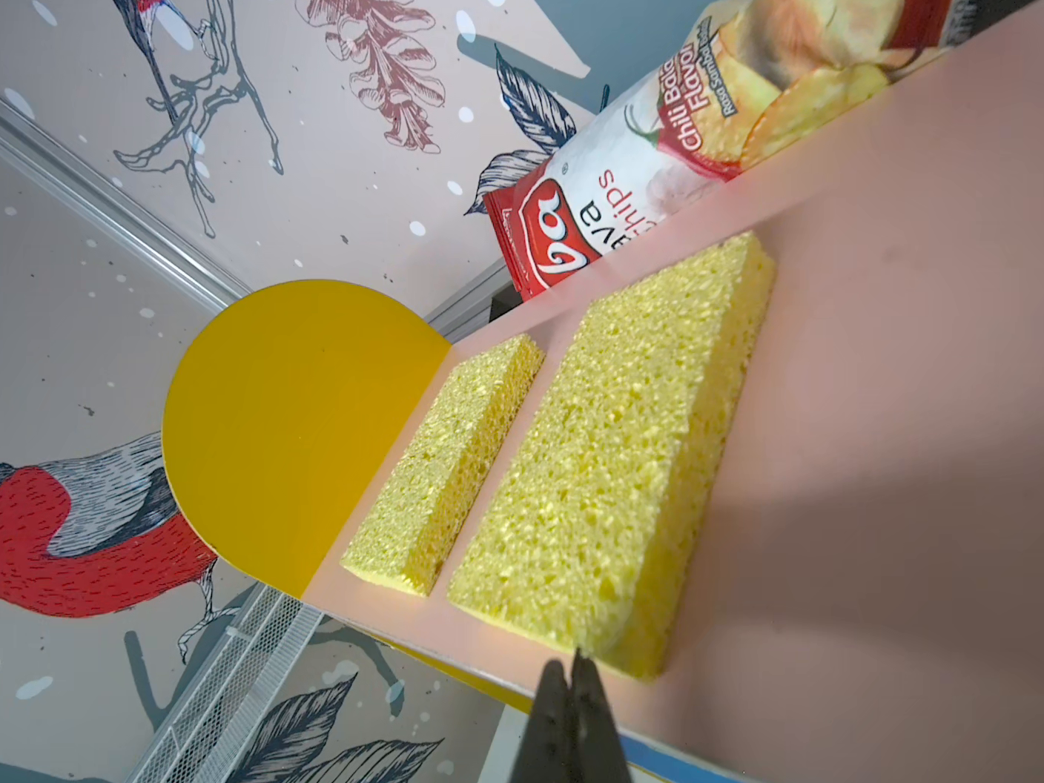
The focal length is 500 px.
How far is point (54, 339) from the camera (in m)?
0.54
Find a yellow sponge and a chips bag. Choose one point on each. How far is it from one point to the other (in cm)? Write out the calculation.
Yellow sponge: pixel (580, 548), depth ~ 12.5 cm
Chips bag: pixel (787, 54), depth ~ 17.3 cm
Difference in the image plane ~ 16.3 cm
Depth difference = 17.3 - 12.5 = 4.8 cm
Straight-line distance = sqrt(difference in the image plane**2 + depth difference**2) = sqrt(16.3**2 + 4.8**2) = 17.0 cm
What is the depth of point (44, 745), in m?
0.49
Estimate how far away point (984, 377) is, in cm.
9.4
